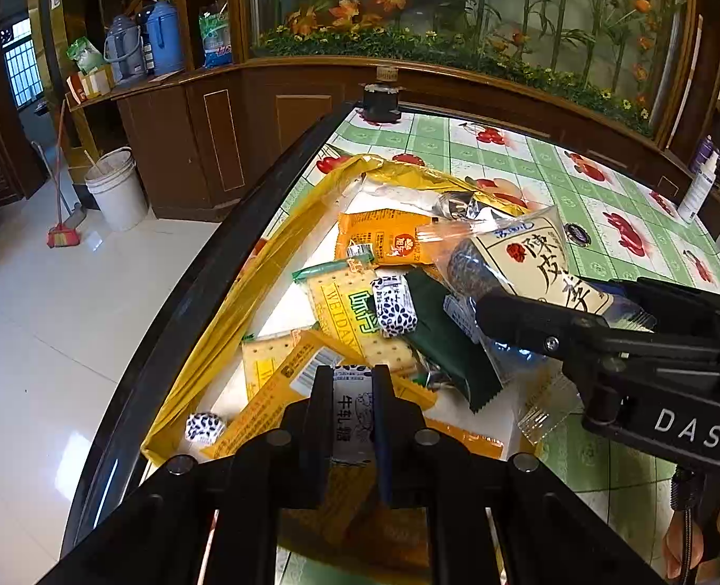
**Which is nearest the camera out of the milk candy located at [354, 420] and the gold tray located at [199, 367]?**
milk candy

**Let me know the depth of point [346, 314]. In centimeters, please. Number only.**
20

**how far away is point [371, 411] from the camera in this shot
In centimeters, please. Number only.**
10

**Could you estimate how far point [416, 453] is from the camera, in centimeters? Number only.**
8

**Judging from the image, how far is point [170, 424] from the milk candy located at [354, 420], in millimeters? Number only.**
102

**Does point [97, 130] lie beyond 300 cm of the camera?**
nope

